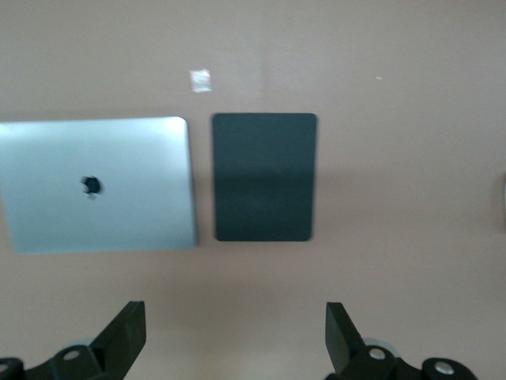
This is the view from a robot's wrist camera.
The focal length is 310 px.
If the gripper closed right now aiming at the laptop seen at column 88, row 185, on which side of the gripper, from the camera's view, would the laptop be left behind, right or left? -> Left.
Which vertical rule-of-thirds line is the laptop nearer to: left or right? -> Left.
